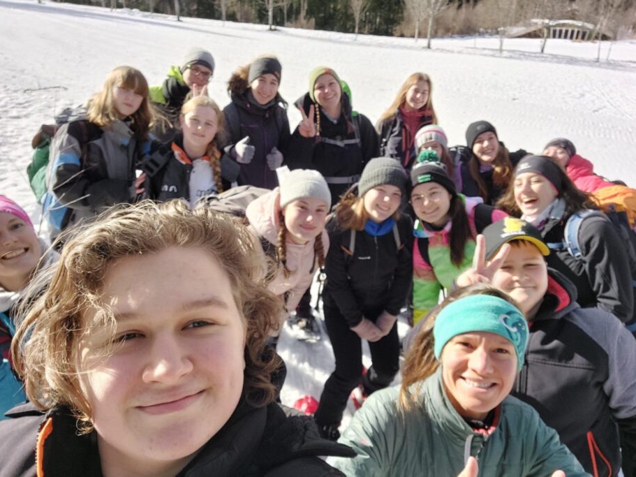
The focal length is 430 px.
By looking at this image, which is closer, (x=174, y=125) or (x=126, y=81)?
(x=126, y=81)

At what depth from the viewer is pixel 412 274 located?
308 cm

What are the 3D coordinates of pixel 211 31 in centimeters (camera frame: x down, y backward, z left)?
(-1170, -2414, 603)

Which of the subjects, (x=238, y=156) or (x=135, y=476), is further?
(x=238, y=156)

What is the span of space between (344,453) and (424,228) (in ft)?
6.86

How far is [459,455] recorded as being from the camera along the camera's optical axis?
5.10ft

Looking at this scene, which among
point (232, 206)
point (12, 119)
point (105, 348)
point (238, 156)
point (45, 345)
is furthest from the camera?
point (12, 119)

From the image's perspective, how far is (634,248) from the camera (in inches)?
98.7

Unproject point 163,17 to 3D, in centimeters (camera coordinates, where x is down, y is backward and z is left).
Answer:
(-1532, -2960, 1068)

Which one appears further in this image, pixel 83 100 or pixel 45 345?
pixel 83 100

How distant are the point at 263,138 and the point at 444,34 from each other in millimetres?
34732

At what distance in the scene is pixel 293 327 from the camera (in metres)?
3.96

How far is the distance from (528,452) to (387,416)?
20.1 inches

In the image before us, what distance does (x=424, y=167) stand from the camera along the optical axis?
9.90 feet

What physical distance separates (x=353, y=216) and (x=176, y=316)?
207cm

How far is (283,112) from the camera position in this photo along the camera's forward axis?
4.18 metres

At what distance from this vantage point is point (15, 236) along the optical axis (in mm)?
2110

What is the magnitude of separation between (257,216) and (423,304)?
1366 millimetres

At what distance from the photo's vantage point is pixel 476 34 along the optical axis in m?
33.9

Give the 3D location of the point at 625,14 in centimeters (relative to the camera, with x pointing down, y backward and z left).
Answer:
(-1689, -3227, -2316)

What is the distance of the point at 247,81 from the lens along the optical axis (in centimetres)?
398

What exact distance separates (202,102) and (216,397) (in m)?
2.62

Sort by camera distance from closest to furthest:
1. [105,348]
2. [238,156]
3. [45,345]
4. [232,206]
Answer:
[105,348]
[45,345]
[232,206]
[238,156]
